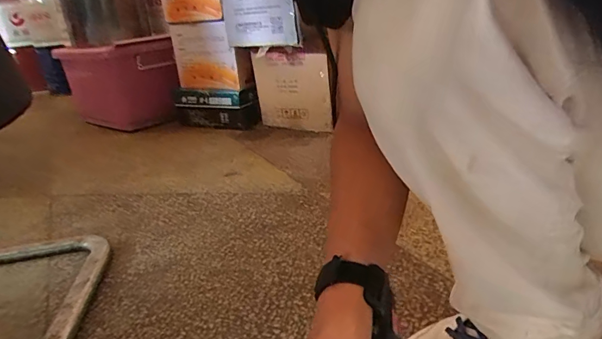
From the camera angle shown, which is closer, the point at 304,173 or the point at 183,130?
the point at 304,173

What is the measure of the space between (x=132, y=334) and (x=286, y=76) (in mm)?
913

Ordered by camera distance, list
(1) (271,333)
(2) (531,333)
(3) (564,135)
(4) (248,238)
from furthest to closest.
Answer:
(4) (248,238) → (1) (271,333) → (2) (531,333) → (3) (564,135)

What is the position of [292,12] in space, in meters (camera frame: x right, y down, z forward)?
(-0.022, -0.409, 1.118)

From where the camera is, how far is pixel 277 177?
1.038 meters

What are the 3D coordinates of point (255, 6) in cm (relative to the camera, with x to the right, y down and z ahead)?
(-12.9, -45.6, 120.2)

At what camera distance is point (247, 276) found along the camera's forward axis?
0.689 metres

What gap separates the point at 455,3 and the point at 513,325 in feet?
1.080

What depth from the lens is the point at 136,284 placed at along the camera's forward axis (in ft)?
2.281

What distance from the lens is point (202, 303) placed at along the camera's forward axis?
0.635 meters

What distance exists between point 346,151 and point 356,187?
0.040m

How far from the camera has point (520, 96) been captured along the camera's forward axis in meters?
0.232

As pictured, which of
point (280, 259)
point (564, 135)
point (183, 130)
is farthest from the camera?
point (183, 130)

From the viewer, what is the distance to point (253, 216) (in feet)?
2.850

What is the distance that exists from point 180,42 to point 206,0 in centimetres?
17.3

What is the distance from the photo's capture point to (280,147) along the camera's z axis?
1.240m

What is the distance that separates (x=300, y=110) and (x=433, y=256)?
75.8cm

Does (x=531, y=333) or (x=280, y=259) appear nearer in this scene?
(x=531, y=333)

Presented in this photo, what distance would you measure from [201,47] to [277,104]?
0.305 meters

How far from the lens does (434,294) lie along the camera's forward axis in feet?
1.990

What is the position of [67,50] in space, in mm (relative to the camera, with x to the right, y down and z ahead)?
(-827, -419, 1514)

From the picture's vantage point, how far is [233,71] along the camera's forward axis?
1.358 m
